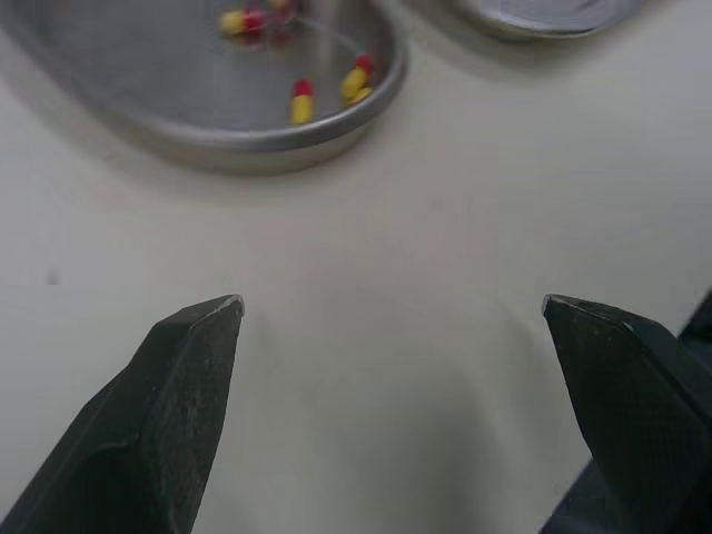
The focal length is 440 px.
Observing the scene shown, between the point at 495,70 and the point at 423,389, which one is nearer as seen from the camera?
the point at 423,389

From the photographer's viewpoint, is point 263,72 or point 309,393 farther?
point 263,72

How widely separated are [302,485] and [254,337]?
3.9 cm

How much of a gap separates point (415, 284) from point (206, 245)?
63mm

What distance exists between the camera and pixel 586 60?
0.668 ft

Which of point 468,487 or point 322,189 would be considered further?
point 322,189

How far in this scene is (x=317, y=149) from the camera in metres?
0.140

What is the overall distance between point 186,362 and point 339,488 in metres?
0.057

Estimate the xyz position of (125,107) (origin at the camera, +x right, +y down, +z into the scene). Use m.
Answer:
(-0.067, -0.046, 0.126)

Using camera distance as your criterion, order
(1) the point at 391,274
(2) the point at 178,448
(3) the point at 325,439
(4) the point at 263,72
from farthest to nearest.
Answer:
1. (4) the point at 263,72
2. (1) the point at 391,274
3. (3) the point at 325,439
4. (2) the point at 178,448

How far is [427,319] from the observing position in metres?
0.130

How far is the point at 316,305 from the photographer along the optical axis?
125 mm

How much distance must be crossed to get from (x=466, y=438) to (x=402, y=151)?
9.8 centimetres

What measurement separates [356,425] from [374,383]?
0.012 meters

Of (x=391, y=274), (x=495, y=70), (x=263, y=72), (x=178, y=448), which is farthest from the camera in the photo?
(x=495, y=70)

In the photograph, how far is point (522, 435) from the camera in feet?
0.388

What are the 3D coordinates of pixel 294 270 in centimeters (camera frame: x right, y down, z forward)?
(-1.9, 0.2, 12.9)

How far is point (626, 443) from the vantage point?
7.1 cm

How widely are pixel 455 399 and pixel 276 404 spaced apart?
4.8cm

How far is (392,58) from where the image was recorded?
0.510ft

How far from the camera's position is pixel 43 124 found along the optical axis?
0.137m

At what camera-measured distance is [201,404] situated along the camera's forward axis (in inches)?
2.95

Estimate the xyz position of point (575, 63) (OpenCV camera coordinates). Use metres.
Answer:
(0.100, -0.093, 0.200)
